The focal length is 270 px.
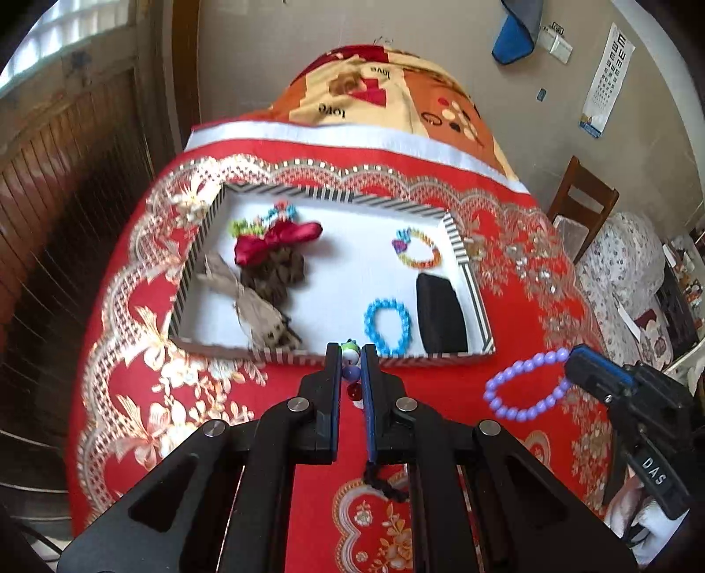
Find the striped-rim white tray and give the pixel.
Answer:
(335,196)

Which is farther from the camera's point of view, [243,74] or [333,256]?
[243,74]

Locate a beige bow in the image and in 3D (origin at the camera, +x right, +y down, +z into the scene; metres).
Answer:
(251,304), at (-0.089, 0.015, 0.240)

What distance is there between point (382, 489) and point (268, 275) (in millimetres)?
241

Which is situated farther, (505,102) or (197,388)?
(505,102)

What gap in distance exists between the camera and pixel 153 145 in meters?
0.459

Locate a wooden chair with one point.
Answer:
(590,187)

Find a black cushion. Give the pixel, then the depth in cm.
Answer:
(441, 313), 28.4 cm

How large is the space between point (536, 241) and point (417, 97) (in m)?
0.419

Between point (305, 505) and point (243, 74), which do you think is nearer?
point (305, 505)

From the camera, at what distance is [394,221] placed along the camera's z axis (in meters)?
0.389

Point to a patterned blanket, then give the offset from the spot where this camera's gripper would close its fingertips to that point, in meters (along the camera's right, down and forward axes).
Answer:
[375, 93], offset (0.052, -0.422, 0.307)

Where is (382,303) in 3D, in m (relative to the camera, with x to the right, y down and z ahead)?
(0.038, 0.017, 0.301)

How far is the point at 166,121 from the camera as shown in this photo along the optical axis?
18.73 inches

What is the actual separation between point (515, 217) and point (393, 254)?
32.8 cm

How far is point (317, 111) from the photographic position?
40.7 cm

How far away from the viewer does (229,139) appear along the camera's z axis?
36.7cm

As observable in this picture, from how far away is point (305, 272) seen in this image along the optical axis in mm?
310

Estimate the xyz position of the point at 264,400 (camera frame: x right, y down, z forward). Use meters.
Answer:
(-0.077, 0.102, 0.226)

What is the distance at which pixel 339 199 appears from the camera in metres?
0.361

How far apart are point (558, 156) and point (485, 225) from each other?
0.781m

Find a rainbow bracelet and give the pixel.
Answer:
(419, 249)

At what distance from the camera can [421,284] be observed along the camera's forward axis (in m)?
0.309
